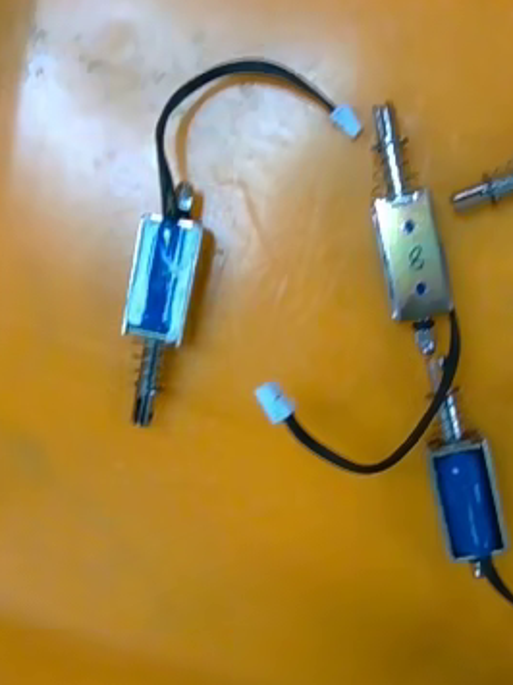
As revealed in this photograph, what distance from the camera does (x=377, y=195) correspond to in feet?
0.64

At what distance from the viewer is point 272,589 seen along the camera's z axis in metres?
0.21

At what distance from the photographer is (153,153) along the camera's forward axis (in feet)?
0.65

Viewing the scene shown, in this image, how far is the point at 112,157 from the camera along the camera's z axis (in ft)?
0.66

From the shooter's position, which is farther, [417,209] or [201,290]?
[201,290]

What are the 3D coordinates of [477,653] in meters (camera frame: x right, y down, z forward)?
(0.061, 0.086, 0.202)

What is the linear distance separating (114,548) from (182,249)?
0.283 feet

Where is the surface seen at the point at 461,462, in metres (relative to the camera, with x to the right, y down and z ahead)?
(0.051, 0.030, 0.184)

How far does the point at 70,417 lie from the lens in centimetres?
20.9

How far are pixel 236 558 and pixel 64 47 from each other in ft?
0.47

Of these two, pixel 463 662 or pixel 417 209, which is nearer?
pixel 417 209

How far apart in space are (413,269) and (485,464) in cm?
5.2

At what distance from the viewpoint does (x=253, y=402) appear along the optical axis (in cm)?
20.3

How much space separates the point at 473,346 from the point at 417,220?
0.04 m

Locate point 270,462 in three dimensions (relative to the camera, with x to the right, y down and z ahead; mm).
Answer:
(4, 32, 204)

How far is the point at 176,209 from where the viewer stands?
189 millimetres

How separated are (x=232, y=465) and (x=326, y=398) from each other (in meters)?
0.03

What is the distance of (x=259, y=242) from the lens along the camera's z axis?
0.651 feet

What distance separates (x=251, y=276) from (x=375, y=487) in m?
0.07

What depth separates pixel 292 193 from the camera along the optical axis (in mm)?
196
